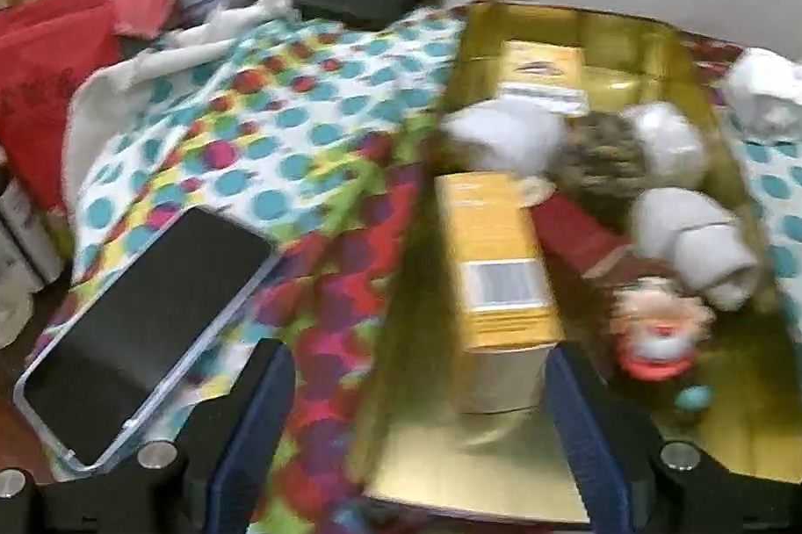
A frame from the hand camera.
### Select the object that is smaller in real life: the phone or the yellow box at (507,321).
the yellow box

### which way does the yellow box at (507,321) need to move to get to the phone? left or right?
left

